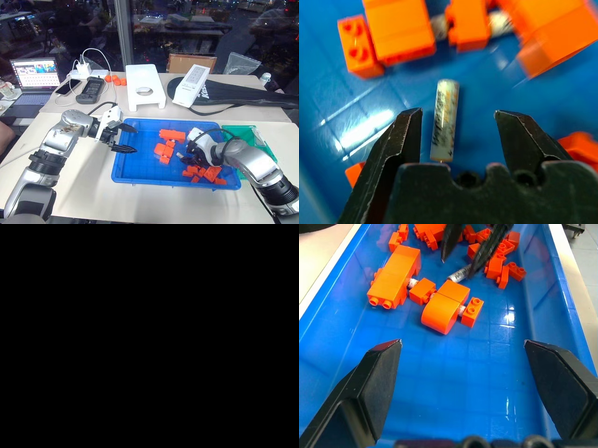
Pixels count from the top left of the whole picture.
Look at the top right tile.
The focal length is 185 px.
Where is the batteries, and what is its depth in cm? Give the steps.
Location: (444, 119)
Edges: (434, 119), (455, 122)
Size in pixels = √((455 − 434)² + (122 − 119)²) = 21 px
Physical size ≈ 1.3 cm
Distance = focal length × physical size / size in pixels = 185 × 1.3 / 21 = 11.5 cm
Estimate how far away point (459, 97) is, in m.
0.116
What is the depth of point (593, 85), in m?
0.116
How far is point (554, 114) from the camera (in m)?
0.113
